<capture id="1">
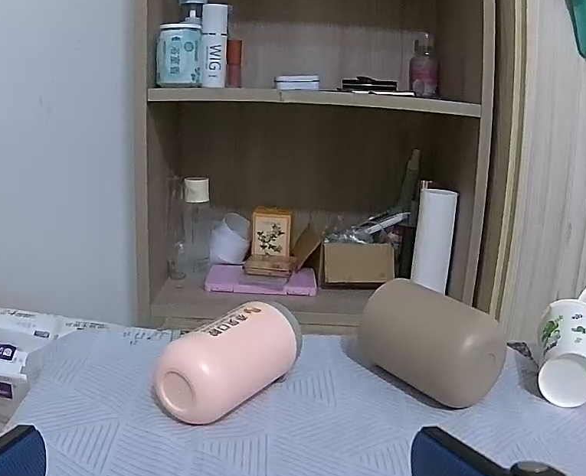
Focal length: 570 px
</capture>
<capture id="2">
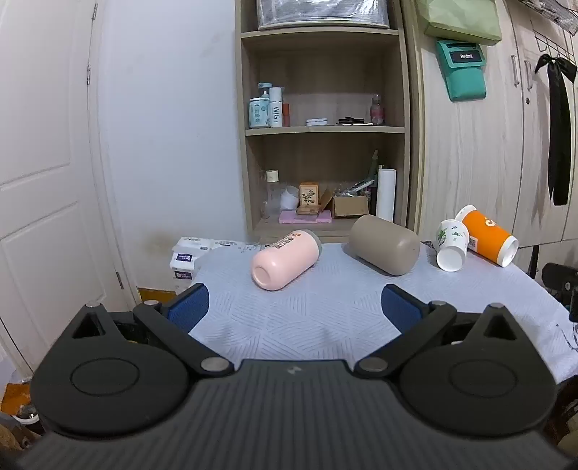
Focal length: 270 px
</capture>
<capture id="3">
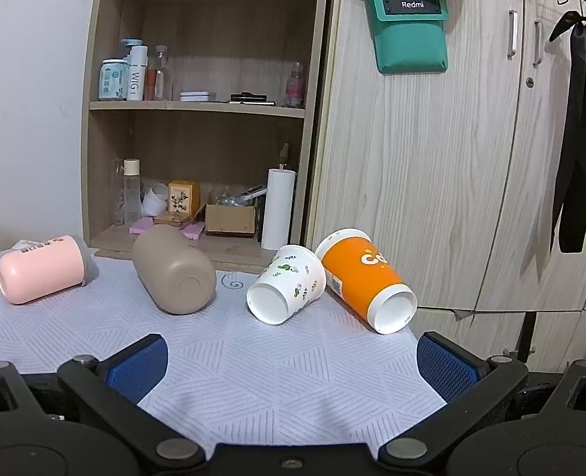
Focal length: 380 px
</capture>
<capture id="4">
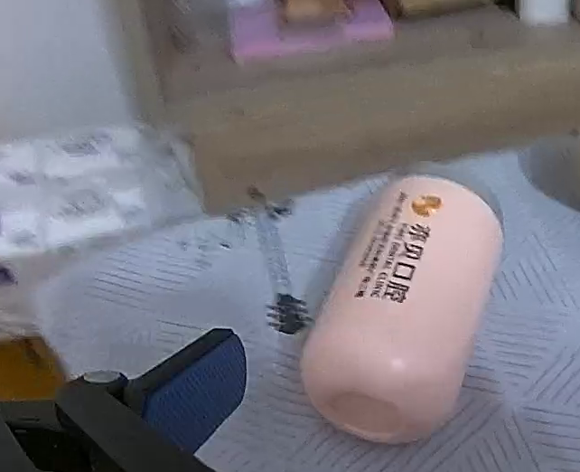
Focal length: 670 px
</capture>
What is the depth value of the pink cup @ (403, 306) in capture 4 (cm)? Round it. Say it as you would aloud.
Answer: Twenty-four centimetres
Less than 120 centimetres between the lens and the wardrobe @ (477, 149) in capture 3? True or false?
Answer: True
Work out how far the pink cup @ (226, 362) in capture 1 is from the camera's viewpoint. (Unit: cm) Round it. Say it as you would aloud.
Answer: Thirty-six centimetres
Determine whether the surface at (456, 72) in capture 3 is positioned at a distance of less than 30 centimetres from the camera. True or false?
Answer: False
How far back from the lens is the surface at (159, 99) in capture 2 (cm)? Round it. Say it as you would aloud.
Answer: One hundred four centimetres
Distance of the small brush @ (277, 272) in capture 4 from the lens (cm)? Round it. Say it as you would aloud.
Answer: Thirty-four centimetres
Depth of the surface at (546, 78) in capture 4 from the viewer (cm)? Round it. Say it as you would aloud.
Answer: Sixty-four centimetres
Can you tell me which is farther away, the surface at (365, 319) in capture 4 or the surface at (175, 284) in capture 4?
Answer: The surface at (175, 284) in capture 4
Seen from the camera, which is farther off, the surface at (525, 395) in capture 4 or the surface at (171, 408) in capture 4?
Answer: The surface at (525, 395) in capture 4
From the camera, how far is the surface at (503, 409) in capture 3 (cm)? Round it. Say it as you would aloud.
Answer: Seven centimetres
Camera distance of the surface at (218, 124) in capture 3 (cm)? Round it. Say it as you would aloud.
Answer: One hundred centimetres
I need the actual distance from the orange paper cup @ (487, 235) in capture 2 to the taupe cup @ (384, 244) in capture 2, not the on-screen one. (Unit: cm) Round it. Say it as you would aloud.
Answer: Twenty-three centimetres
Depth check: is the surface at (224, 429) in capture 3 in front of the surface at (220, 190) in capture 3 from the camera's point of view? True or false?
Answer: True
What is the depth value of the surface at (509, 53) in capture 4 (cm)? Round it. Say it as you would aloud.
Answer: Sixty-six centimetres
